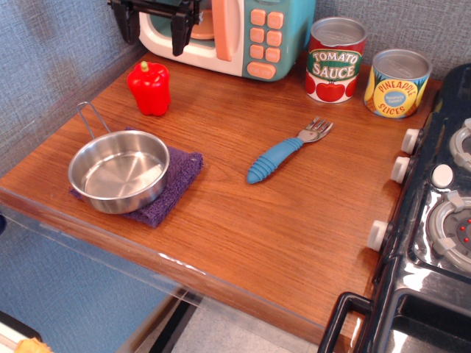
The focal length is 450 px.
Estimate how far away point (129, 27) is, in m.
0.475
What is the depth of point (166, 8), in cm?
45.3
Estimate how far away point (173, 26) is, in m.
0.452
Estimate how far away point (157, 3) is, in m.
0.458
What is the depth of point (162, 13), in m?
0.456
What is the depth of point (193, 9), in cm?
44.5
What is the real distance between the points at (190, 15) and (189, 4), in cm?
1.1
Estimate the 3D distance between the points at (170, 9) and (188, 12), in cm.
2.0
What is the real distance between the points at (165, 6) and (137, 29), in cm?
5.8
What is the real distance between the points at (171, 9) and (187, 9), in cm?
1.8
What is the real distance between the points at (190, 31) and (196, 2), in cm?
4.8
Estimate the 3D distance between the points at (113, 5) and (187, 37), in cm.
8.1
